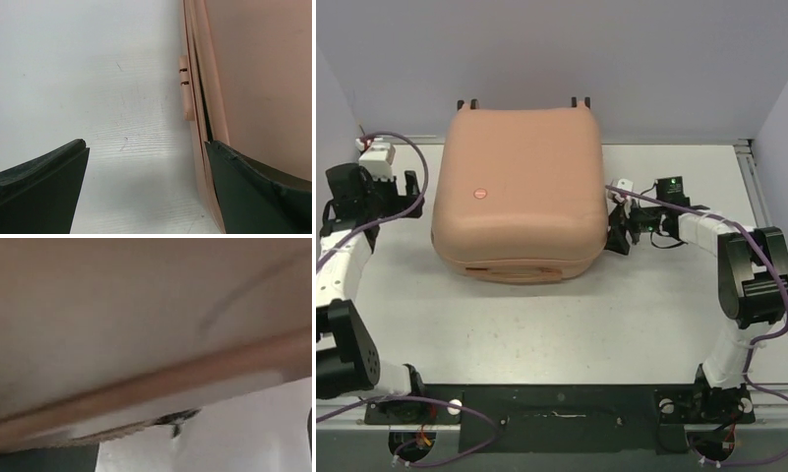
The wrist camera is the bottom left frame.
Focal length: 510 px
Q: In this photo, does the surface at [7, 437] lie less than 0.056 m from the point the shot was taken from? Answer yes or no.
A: no
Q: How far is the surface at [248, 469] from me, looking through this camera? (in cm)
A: 20.2 cm
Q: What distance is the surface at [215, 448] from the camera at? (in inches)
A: 8.1 in
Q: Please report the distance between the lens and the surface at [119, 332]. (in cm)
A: 7.8 cm
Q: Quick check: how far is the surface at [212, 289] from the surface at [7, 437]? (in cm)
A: 4.6 cm
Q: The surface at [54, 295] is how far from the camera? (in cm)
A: 7.1 cm
